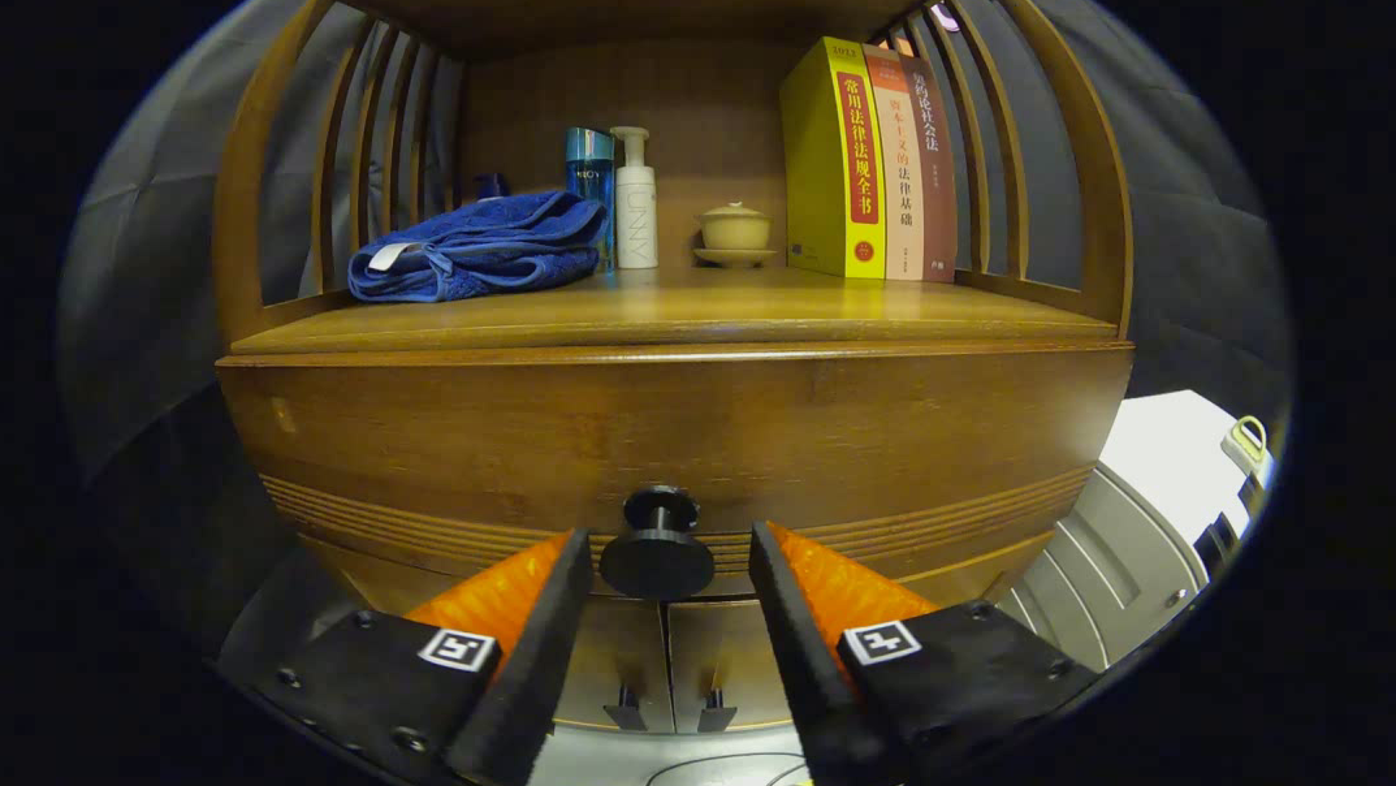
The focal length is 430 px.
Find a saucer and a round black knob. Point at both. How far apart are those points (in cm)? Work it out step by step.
Saucer: at (731, 257), depth ≈ 39.9 cm
Round black knob: at (651, 547), depth ≈ 12.4 cm
Gap in the image plane ≈ 19.9 cm
Depth gap = 39.9 - 12.4 = 27.5 cm
Total distance = sqrt(gap in the image plane^2 + depth gap^2) = sqrt(19.9^2 + 27.5^2) = 33.9 cm
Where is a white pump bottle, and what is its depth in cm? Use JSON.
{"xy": [634, 178], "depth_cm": 40.2}
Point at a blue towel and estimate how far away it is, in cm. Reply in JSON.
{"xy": [511, 243], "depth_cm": 22.8}
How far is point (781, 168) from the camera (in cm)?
44.0
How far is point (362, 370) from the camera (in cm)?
14.0
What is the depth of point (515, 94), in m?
0.403
